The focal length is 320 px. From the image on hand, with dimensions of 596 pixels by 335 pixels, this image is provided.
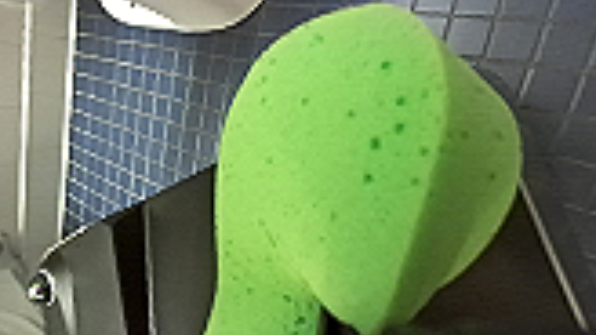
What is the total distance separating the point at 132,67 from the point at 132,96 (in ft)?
0.227

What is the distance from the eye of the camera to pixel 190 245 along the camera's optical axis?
1.221ft

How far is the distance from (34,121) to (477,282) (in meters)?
1.085

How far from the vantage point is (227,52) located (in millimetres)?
606

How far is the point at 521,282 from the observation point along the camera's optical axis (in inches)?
7.39

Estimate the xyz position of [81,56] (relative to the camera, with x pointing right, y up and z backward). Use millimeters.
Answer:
(-594, 305, -860)

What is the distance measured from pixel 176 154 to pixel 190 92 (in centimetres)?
14.5

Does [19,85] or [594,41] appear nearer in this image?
[594,41]

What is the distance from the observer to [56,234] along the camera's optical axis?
3.239 ft

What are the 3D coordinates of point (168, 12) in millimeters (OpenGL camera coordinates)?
(-232, 278, -567)

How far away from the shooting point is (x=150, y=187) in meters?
0.769

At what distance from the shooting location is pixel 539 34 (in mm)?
388

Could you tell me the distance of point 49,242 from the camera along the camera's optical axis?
0.974 meters

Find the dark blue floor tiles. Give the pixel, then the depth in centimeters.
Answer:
(150, 114), 74.3 centimeters

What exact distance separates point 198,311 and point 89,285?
0.580 feet

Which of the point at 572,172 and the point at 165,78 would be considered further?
the point at 165,78

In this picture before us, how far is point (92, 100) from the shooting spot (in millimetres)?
853

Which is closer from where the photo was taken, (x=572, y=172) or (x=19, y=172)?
(x=572, y=172)
